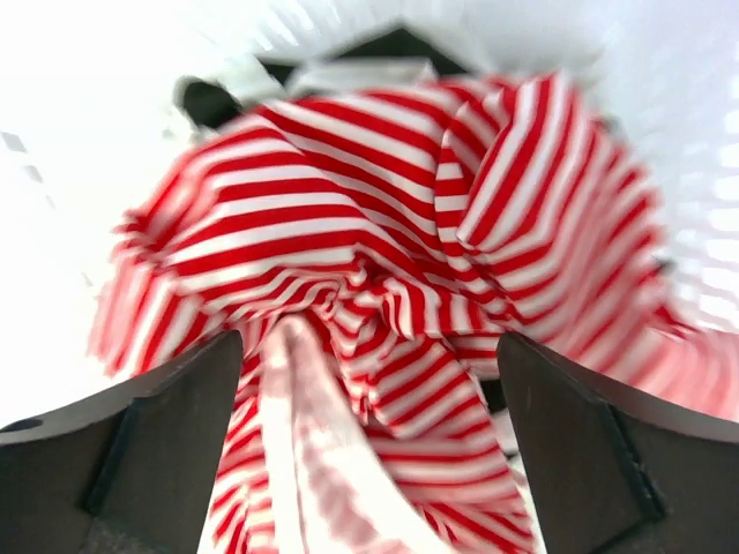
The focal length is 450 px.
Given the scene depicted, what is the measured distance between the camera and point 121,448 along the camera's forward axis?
7.9cm

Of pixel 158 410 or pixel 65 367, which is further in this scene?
pixel 65 367

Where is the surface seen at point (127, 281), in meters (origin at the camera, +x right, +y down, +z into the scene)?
(-0.080, 0.000, 0.145)

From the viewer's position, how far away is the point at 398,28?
0.162m

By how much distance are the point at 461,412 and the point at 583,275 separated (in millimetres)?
68

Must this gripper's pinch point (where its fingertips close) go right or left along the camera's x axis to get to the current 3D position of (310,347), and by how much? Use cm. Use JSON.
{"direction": "left", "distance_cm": 2.3}

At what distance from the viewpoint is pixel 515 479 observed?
6.87 inches

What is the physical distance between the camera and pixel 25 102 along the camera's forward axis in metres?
0.243

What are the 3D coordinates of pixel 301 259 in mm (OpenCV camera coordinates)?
(-22, -7, 141)

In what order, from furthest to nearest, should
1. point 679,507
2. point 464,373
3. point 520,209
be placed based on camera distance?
point 464,373 → point 520,209 → point 679,507

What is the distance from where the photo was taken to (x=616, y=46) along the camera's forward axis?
0.551ft

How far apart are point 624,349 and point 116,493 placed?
14.6 cm

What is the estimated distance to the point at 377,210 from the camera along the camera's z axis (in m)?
0.148

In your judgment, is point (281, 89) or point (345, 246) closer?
point (345, 246)

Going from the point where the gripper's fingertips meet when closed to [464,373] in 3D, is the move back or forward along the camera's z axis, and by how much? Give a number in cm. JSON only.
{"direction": "forward", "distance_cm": 2.2}

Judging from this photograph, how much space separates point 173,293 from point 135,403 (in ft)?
0.195

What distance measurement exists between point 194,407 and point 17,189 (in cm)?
21.5

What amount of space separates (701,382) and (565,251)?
70mm

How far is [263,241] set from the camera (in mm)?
138

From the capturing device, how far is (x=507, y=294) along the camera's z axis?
14.0 cm

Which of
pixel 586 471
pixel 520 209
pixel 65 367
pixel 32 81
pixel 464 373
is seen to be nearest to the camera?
pixel 586 471

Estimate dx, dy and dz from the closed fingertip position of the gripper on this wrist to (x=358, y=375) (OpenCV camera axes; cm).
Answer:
(-0.4, 1.4, 1.1)

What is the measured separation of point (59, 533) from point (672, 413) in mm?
102

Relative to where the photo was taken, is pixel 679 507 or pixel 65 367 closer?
pixel 679 507

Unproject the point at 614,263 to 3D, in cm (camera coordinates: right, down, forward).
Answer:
(7.8, -0.6, 14.6)

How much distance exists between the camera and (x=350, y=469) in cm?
16.9

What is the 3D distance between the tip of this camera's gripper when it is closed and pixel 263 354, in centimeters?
4.9
